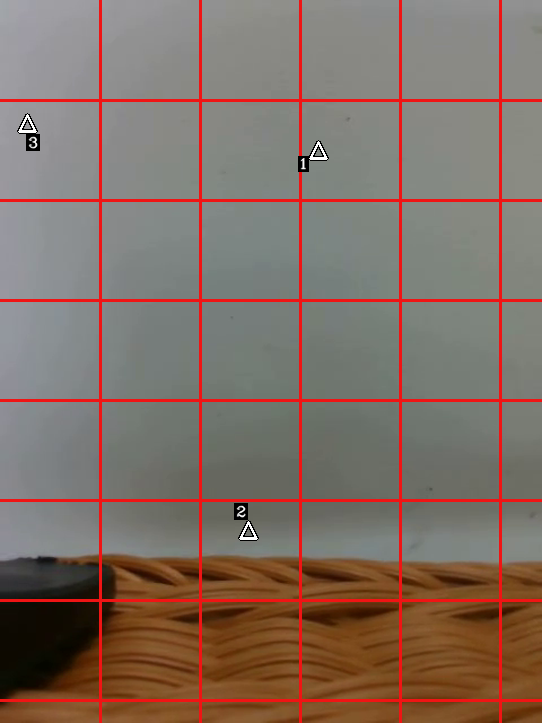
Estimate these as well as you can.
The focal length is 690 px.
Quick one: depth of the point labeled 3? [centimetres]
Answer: 25.2
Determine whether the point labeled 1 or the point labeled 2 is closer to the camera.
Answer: point labeled 1
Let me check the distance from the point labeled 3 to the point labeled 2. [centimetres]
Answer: 20.4
